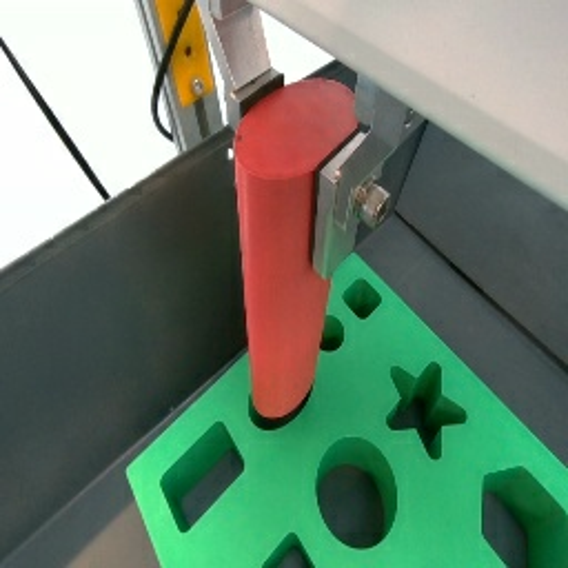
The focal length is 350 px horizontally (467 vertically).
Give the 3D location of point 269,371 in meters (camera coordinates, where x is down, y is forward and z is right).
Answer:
(0.036, 0.189, -0.004)

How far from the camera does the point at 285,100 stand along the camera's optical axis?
0.450ft

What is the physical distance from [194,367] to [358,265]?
6.42 inches

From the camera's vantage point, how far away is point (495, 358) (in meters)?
0.314

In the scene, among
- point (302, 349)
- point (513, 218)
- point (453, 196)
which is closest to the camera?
point (302, 349)

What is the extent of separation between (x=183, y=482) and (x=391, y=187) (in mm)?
305

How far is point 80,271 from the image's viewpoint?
234mm

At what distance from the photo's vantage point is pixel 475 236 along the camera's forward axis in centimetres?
34.7

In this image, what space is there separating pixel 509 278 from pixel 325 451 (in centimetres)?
22.8

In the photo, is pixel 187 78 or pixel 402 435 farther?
pixel 187 78

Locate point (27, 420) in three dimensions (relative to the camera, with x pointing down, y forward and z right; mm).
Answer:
(73, 243, -177)

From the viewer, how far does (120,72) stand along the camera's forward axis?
52.7 centimetres

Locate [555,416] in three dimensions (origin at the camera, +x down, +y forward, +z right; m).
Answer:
(0.083, 0.287, 0.233)

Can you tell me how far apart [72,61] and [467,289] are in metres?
0.572

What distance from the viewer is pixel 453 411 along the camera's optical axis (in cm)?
25.3

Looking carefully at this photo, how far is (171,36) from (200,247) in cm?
11.7

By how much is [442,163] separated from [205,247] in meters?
0.261

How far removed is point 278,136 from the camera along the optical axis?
0.126 metres

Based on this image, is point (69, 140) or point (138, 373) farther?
point (138, 373)

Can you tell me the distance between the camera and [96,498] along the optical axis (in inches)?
11.09

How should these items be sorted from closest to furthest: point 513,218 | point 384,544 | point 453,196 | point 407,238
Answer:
point 384,544 < point 513,218 < point 453,196 < point 407,238

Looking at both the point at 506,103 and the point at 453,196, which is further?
the point at 453,196

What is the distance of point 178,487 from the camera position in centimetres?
26.2
